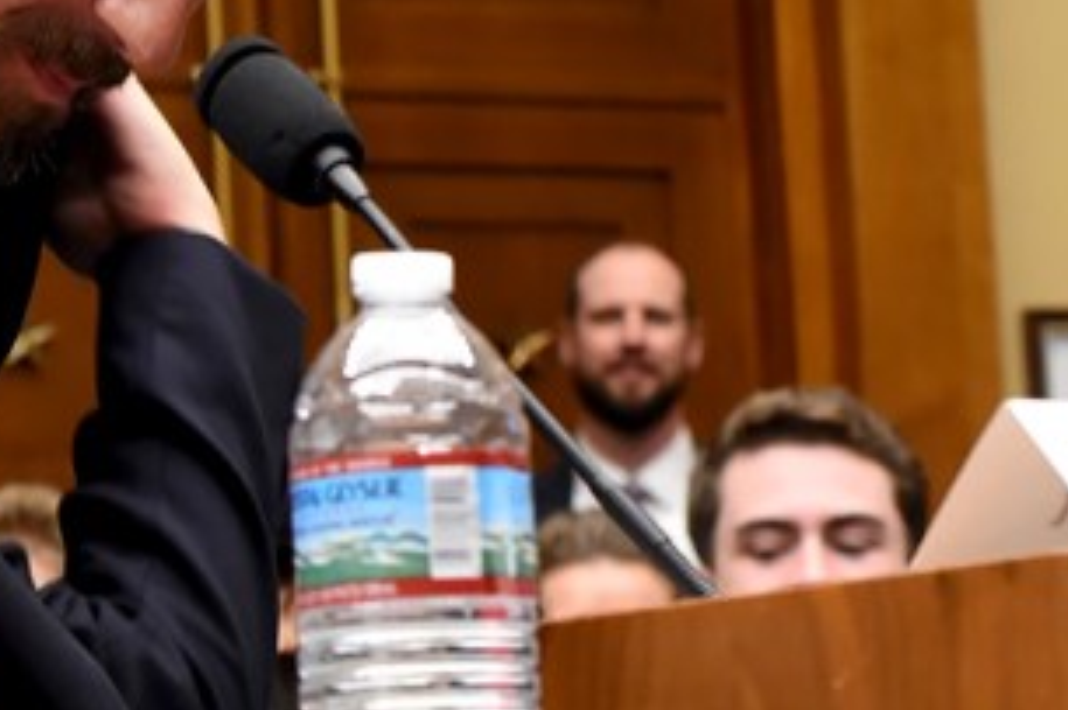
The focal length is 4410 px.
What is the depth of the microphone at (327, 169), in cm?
256.2
